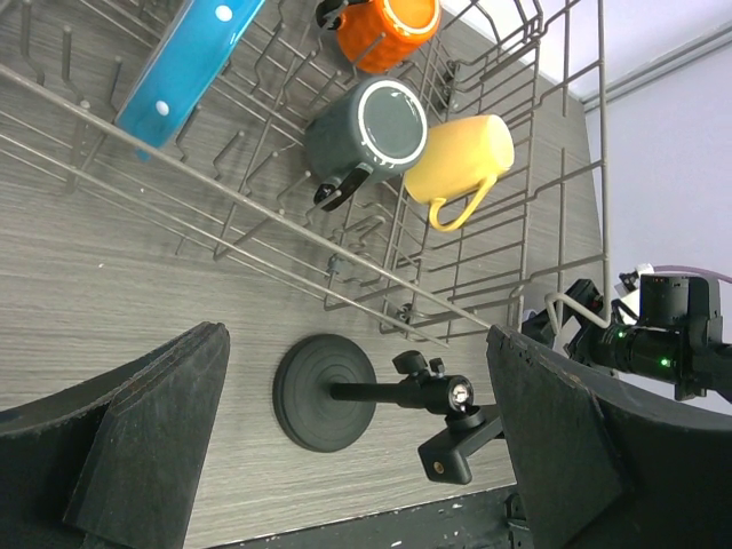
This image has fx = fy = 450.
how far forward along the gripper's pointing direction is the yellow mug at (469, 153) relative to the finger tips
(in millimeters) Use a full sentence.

Only counting the approach direction, the yellow mug at (469, 153) is forward of the fingertip plane by 292 millimeters.

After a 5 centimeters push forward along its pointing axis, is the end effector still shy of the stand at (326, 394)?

Yep

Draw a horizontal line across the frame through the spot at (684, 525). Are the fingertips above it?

Yep.

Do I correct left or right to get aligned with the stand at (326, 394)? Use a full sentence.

From the hand's current position, the stand at (326, 394) is to the left.

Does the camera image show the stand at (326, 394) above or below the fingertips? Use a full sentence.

In the camera image, the stand at (326, 394) is below the fingertips.

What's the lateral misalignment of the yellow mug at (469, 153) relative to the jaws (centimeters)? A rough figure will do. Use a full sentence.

The lateral move that lines the hand up with the yellow mug at (469, 153) is 11 centimeters right.

